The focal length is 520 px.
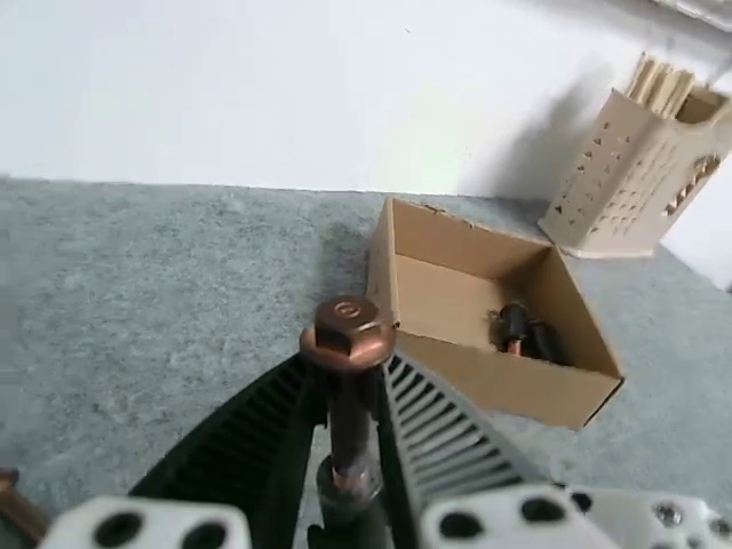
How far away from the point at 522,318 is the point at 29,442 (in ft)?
1.03

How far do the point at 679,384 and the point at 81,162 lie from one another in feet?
1.62

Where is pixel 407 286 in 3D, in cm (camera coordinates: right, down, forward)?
(3.2, 1.0, 40.8)

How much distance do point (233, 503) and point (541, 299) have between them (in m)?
0.38

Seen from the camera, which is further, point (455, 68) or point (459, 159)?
point (459, 159)

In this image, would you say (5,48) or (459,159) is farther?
(459,159)

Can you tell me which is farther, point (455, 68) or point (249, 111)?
point (455, 68)

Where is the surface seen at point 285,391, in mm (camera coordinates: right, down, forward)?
(-17, 25, 110)

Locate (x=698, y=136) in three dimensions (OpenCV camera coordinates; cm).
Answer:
(30.9, -12.8, 48.1)

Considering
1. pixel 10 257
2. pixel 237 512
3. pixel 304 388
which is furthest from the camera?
pixel 10 257

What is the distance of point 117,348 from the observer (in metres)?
0.28

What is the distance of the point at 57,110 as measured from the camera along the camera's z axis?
35.7cm

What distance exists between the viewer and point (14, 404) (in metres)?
0.24

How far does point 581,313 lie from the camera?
0.37 m

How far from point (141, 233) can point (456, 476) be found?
0.33 m

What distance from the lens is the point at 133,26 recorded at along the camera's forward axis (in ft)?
1.13

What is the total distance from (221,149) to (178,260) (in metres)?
0.12

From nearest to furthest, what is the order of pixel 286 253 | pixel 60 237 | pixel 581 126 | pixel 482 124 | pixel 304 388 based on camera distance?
1. pixel 304 388
2. pixel 60 237
3. pixel 286 253
4. pixel 482 124
5. pixel 581 126

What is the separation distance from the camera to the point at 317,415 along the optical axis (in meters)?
0.12

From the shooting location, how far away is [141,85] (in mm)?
370

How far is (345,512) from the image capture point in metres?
0.13

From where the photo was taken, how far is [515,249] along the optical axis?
43.5 cm

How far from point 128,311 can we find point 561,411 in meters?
0.27
